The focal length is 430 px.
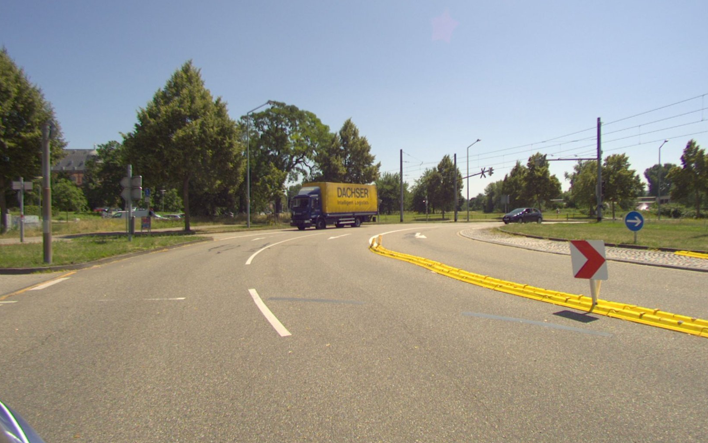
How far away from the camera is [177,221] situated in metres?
39.7

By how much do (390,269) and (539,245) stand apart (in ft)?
21.2

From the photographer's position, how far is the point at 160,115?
30.1 m

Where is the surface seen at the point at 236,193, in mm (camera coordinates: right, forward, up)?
(-12098, 44904, 2815)

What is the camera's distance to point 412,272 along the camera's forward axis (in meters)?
8.67

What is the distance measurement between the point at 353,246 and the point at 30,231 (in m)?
25.5

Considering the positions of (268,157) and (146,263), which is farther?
(268,157)

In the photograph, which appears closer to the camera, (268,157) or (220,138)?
(220,138)

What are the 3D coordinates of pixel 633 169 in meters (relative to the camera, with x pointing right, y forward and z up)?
(36.06, 55.33, 6.50)

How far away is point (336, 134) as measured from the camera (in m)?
47.4

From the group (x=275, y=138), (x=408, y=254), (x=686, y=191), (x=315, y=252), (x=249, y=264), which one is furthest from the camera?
(x=686, y=191)

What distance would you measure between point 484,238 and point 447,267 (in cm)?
812

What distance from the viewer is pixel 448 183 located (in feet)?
218

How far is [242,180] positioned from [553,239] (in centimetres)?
2574

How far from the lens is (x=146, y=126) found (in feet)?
105

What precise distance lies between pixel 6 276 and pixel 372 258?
8.43 metres

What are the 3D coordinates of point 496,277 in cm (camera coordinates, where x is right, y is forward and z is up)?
(249, 755, -95)

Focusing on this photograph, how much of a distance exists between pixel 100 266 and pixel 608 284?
37.9 feet

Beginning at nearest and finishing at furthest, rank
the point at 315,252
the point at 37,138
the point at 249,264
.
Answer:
the point at 249,264 → the point at 315,252 → the point at 37,138

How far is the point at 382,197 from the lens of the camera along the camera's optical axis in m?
39.0

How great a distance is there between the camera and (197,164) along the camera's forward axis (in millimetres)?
29357

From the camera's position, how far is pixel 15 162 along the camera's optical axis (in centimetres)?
2970

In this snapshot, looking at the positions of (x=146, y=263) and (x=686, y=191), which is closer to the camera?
(x=146, y=263)
